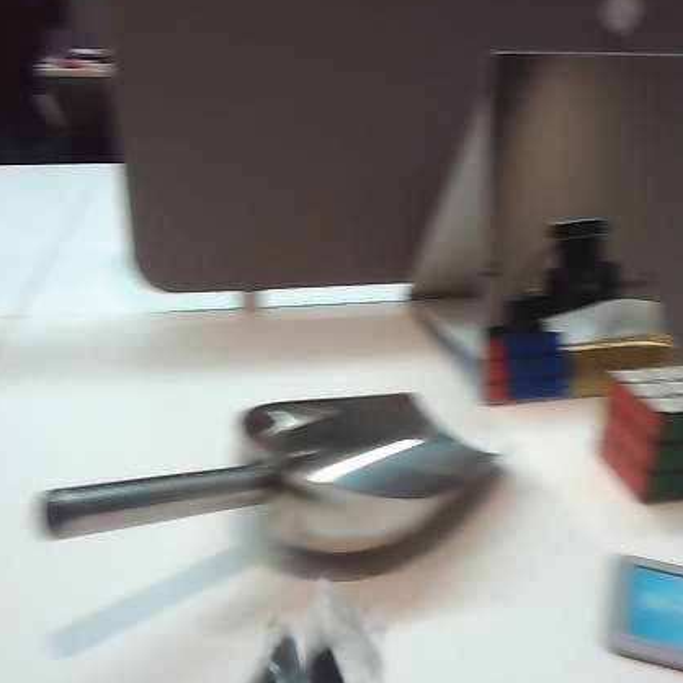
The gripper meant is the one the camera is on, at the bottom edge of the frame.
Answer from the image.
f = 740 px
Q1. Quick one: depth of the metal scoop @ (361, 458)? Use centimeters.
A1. 43.6 centimeters

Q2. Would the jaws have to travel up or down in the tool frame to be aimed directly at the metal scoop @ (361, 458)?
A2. down

